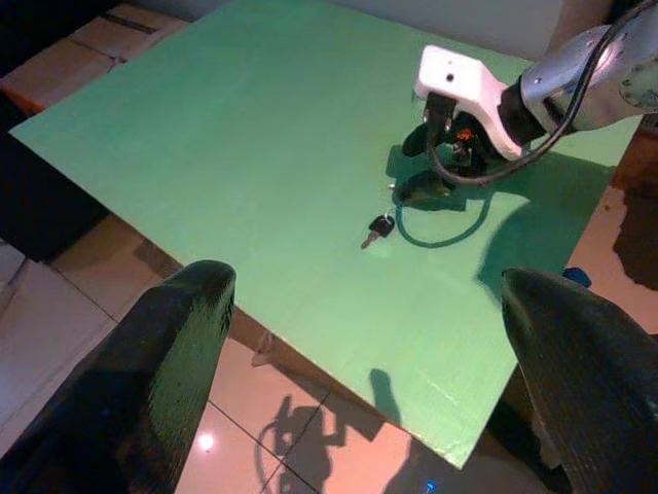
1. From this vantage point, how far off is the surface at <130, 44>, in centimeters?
81.5
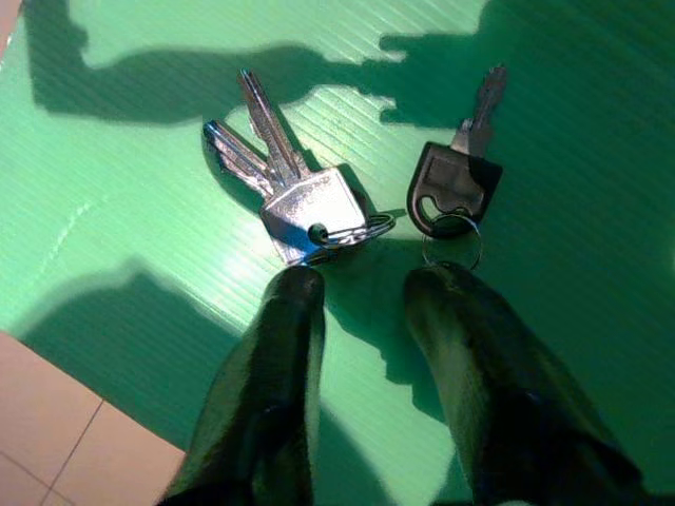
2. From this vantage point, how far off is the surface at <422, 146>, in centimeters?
11.2
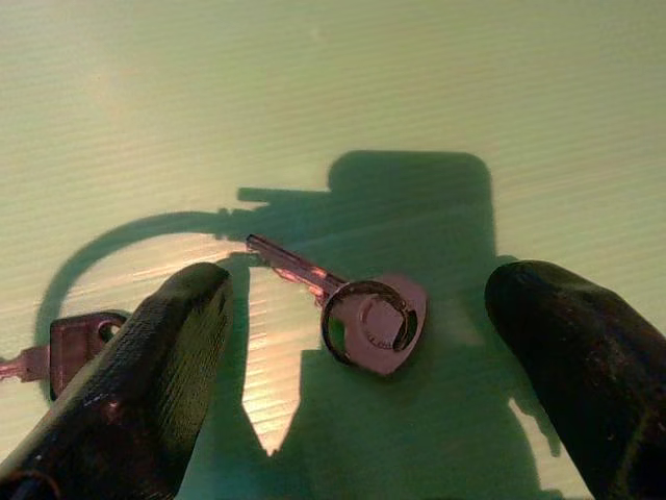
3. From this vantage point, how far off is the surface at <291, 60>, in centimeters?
12.7
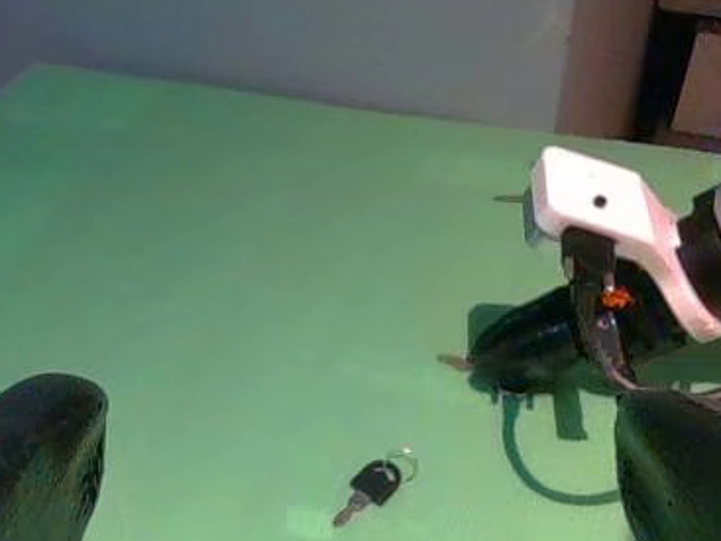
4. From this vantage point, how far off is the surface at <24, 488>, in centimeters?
6.9
